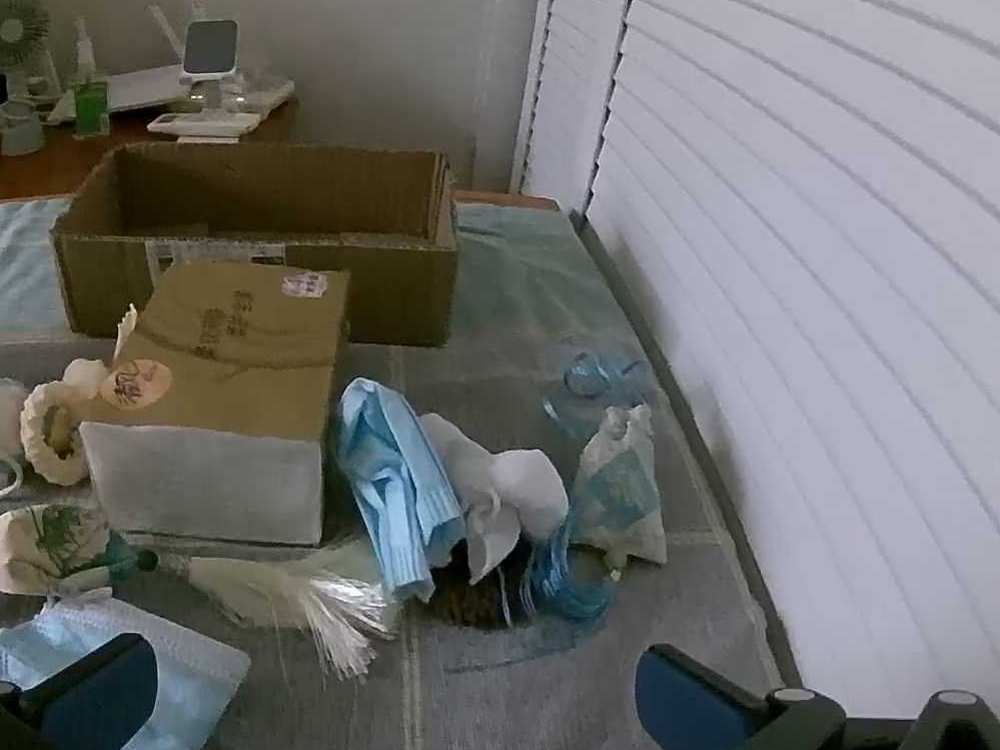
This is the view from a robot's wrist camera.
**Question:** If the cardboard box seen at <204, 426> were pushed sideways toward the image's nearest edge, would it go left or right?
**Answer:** Left.

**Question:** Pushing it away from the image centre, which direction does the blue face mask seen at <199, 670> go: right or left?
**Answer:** Left.

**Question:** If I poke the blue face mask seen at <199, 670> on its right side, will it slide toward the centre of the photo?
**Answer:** No.

